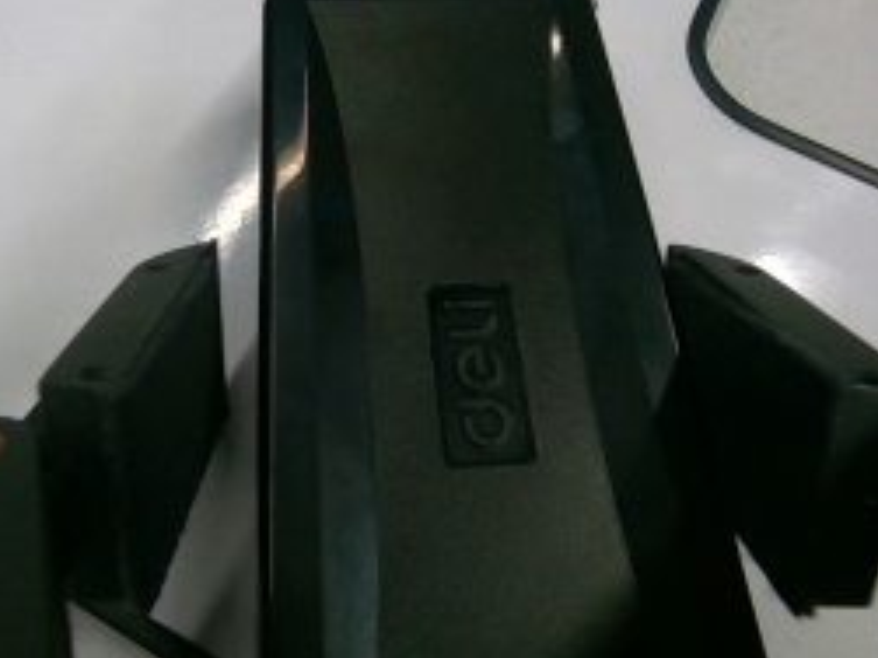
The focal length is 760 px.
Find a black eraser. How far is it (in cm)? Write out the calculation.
Pixel: (456, 355)
Endpoints: (264, 320), (666, 320)
Size in pixels = 666 - 264 = 402 px
Real size: about 4.2 cm
Depth = focal length * real size / size in pixels = 760 * 4.2 / 402 = 7.9 cm
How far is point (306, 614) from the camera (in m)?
0.064
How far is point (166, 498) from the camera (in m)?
0.073
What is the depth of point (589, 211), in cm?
8.6
